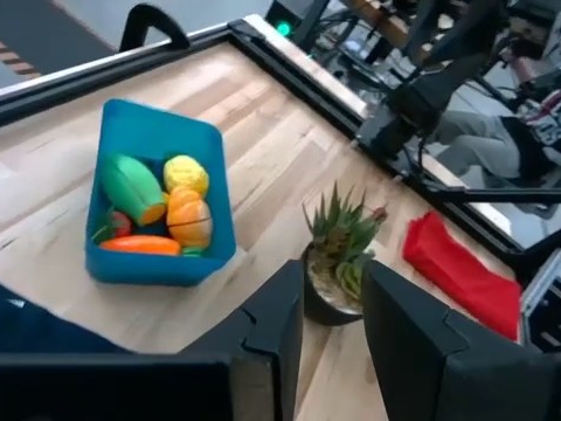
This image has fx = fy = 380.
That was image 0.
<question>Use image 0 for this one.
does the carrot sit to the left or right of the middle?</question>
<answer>left</answer>
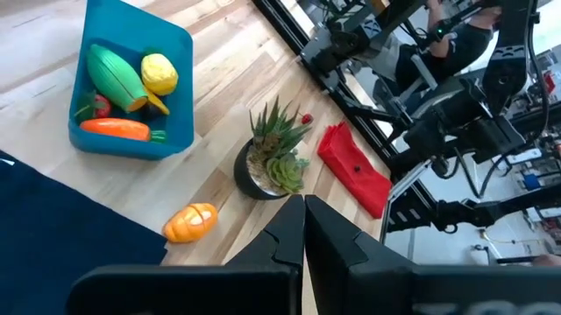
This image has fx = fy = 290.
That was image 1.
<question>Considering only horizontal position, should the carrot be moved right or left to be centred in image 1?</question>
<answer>right</answer>
